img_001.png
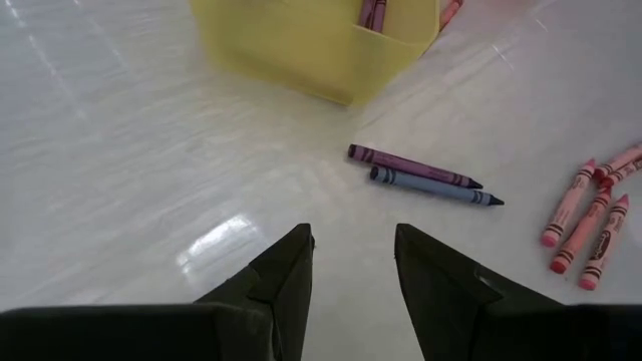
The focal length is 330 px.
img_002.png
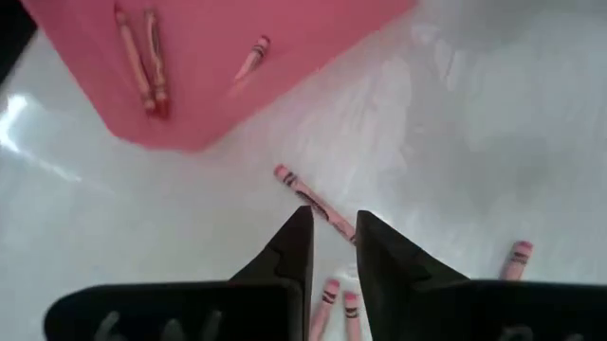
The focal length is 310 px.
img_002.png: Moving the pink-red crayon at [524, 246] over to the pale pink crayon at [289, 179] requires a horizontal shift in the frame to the left.
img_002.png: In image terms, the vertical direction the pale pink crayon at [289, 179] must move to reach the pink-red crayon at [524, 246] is down.
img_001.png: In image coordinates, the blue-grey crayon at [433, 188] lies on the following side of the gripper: right.
